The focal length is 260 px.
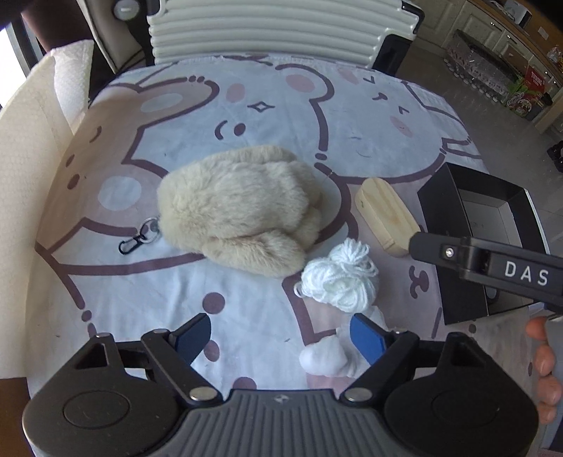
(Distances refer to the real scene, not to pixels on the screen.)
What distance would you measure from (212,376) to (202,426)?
0.601ft

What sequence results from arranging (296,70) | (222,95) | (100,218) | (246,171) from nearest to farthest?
(246,171), (100,218), (222,95), (296,70)

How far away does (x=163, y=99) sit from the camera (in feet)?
1.04

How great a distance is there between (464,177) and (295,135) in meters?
0.23

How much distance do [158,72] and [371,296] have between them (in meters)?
0.47

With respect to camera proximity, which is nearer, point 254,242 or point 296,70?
point 254,242

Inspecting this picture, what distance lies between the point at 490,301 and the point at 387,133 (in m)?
0.28

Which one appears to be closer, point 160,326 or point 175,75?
point 160,326

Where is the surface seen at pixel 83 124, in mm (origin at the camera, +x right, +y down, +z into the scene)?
(-322, -217, 298)

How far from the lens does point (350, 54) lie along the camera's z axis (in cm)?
37.3

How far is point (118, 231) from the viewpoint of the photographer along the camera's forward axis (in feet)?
0.81

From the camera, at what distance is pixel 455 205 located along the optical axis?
0.773 ft

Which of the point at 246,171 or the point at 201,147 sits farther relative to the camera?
the point at 201,147

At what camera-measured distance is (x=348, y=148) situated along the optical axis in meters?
0.32

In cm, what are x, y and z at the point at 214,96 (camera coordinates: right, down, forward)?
(-9.7, -23.7, 32.6)

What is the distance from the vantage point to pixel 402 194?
11.85 inches

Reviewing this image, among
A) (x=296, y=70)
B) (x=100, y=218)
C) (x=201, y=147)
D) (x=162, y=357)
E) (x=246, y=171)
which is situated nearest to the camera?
(x=162, y=357)

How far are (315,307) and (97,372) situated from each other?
203 mm

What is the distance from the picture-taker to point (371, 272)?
0.708ft

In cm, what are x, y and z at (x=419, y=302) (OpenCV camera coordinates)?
(15.2, 5.0, 25.7)

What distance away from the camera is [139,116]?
11.94 inches

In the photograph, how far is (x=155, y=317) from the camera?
0.733 ft

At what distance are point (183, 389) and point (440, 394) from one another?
70mm
